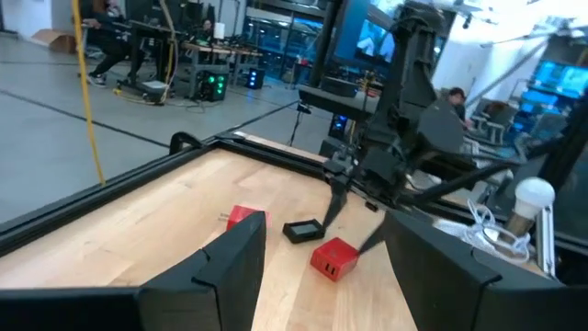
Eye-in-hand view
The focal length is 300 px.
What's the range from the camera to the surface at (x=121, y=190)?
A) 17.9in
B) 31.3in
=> A) 17.9in
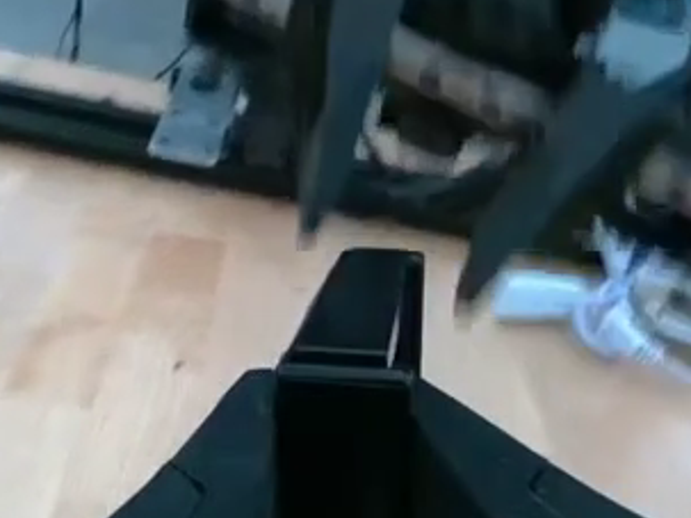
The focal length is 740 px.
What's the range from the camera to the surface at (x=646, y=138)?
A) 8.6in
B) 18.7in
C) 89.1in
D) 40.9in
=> A) 8.6in
